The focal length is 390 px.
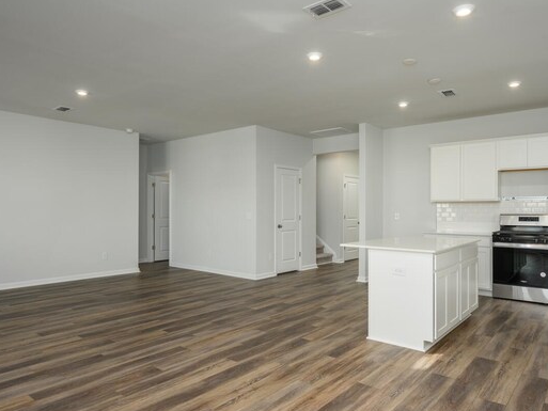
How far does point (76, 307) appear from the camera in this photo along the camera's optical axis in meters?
5.00

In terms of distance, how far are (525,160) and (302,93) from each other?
3.25m

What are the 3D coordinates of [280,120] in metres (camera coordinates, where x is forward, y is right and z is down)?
(6.46, 0.11, -1.41)

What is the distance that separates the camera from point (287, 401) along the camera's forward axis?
8.34ft

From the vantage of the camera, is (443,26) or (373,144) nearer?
(443,26)

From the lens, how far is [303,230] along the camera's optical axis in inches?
312

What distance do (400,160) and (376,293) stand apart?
385cm

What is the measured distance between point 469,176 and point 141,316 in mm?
4983

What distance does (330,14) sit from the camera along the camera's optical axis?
296cm

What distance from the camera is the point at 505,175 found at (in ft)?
19.0

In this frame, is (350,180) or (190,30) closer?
(190,30)

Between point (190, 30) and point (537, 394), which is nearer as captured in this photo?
point (537, 394)

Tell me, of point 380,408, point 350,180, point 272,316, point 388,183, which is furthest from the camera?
point 350,180

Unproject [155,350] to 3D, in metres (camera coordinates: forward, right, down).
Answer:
(3.48, -1.05, 1.29)

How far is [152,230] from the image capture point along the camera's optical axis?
30.2ft

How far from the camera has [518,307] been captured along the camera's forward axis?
4879 mm

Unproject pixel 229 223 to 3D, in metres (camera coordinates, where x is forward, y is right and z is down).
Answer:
(7.36, -0.84, 0.34)

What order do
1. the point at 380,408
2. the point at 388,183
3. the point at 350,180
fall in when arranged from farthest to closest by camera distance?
the point at 350,180
the point at 388,183
the point at 380,408

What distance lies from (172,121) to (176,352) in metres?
4.28

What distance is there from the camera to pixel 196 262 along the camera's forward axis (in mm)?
7990

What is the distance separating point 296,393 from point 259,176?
472 cm

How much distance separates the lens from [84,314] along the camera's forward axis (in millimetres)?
4697

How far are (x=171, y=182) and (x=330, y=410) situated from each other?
22.3 ft
